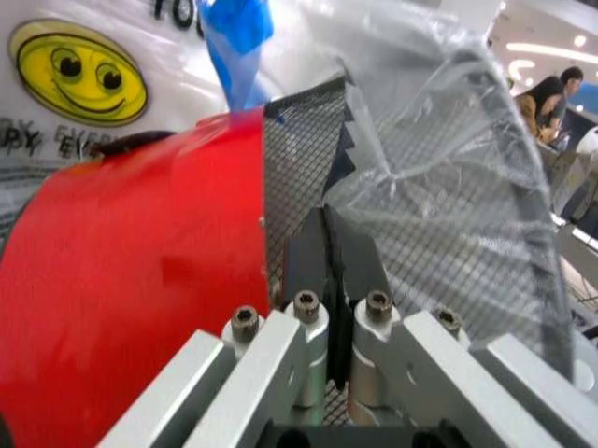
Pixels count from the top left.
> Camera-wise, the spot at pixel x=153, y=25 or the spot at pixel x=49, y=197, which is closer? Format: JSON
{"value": "spot at pixel x=49, y=197"}
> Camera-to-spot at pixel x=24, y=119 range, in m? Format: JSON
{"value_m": 0.284}
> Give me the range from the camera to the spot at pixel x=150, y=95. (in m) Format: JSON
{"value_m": 0.351}
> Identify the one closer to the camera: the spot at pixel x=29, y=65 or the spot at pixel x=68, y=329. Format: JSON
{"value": "spot at pixel x=68, y=329"}
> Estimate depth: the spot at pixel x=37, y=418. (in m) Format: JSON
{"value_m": 0.147}
